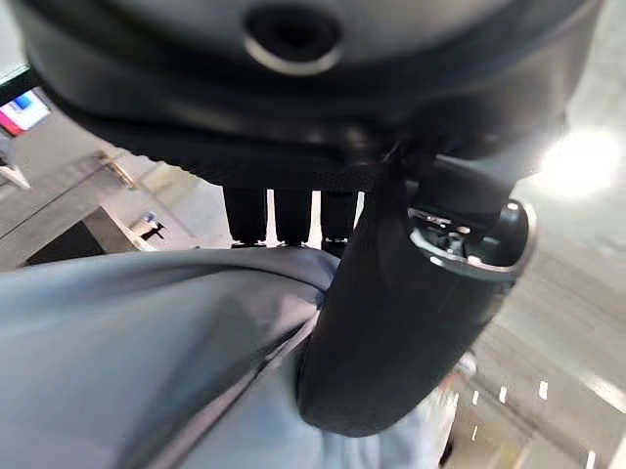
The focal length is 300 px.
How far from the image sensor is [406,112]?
0.182ft

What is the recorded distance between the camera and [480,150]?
0.192 feet

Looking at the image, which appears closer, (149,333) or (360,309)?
(360,309)

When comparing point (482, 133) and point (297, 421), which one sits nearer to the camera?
point (482, 133)

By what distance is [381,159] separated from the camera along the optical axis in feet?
0.220

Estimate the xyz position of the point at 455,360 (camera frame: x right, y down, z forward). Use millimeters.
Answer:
(31, 28, 72)

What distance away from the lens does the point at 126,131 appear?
0.197 feet

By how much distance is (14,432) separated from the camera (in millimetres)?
77

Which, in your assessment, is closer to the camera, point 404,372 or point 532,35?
point 532,35

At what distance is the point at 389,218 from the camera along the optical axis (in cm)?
6.4

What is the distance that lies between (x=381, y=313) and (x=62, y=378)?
3.86 inches

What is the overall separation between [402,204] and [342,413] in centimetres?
6.3

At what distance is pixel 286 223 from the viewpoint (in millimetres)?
135

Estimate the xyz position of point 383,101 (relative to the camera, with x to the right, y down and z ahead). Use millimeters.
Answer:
(10, -26, 54)

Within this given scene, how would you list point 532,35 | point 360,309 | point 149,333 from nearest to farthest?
1. point 532,35
2. point 360,309
3. point 149,333

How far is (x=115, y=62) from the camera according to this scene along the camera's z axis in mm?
49

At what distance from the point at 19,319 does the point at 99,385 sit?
38 millimetres

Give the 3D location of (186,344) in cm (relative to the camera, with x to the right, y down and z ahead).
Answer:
(-4.7, 3.3, 9.9)

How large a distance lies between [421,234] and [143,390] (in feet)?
0.311

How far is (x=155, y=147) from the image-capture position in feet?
0.208

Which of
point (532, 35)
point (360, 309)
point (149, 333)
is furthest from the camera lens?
point (149, 333)

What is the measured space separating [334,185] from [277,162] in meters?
0.028

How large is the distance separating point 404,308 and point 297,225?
0.082m
